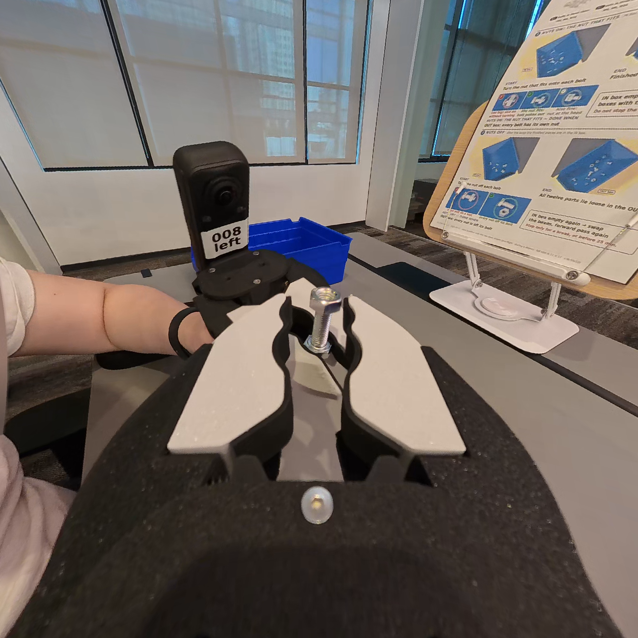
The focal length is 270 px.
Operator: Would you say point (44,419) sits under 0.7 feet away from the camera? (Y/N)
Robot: N
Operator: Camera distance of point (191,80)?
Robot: It's about 7.2 feet away.
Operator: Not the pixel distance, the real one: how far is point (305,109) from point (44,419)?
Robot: Best guess: 10.8 feet.
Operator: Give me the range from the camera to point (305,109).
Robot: Around 9.1 feet.
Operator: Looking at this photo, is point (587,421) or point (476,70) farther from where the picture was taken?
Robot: point (476,70)
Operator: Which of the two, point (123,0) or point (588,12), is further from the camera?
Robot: Point (123,0) is deeper.
